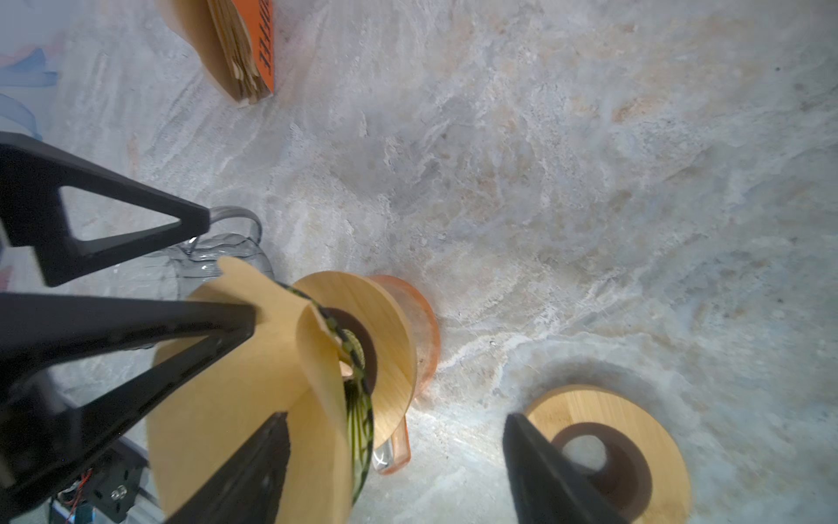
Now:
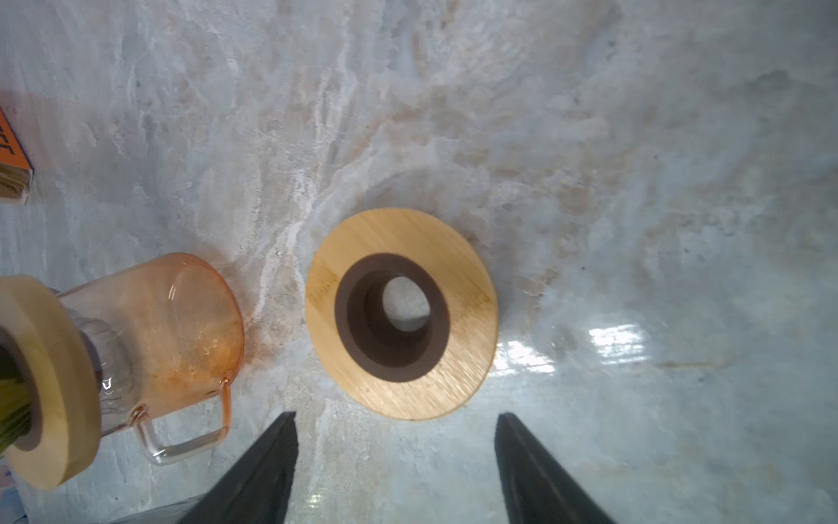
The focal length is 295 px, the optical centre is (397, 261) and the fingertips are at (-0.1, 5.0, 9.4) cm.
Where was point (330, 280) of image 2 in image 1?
[564, 417]
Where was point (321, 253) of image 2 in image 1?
[568, 397]
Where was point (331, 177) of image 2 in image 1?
[577, 331]
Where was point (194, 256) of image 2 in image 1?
[420, 296]
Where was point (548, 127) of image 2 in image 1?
[758, 427]
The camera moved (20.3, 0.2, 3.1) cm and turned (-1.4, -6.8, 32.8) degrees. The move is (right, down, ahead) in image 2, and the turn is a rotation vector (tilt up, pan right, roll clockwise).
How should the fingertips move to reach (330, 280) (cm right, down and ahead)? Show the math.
Match in image 1: (564, 417)
Lens distortion: small
With the camera's turn undone = (564, 417) rotated by (1.4, 6.8, -32.8) degrees = (674, 288)
Shift in x = 674 − 330 = 344 px
Pixels from centre = 674 − 397 = 277 px
Depth = (focal length × move right − pixels from centre × move ahead) / shift = (295 × 20.3 − 277 × 3.1) / 344 = (5988.5 − 858.7) / 344 = 5129.8 / 344 = 14.9 cm
Right of the camera = (x − centre x) × depth / focal length = (330 − 397) × 14.9 / 295 = -3.4 cm
Down from the camera = (y − centre y) × depth / focal length = (280 − 261) × 14.9 / 295 = 1.0 cm
From the fingertips = (right, down, depth) − fingertips = (-3.4, 1.0, 14.9) − (-0.1, 5.0, 9.4) = (-3.3, -4.0, 5.5) cm
Between the fingers? no
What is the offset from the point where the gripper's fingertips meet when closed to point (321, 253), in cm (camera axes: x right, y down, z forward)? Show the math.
Match in image 1: (568, 397)
Lens distortion: small
With the camera's turn undone = (568, 397) rotated by (1.4, 6.8, -32.8) degrees = (666, 267)
Shift in x = 666 − 321 = 345 px
Pixels from centre = 666 − 397 = 269 px
Depth = (focal length × move right − pixels from centre × move ahead) / shift = (295 × 20.3 − 269 × 3.1) / 345 = (5988.5 − 833.9) / 345 = 5154.6 / 345 = 14.9 cm
Right of the camera = (x − centre x) × depth / focal length = (321 − 397) × 14.9 / 295 = -3.8 cm
Down from the camera = (y − centre y) × depth / focal length = (253 − 261) × 14.9 / 295 = -0.4 cm
From the fingertips = (right, down, depth) − fingertips = (-3.8, -0.4, 14.9) − (-0.1, 5.0, 9.4) = (-3.7, -5.4, 5.5) cm
Between the fingers? no
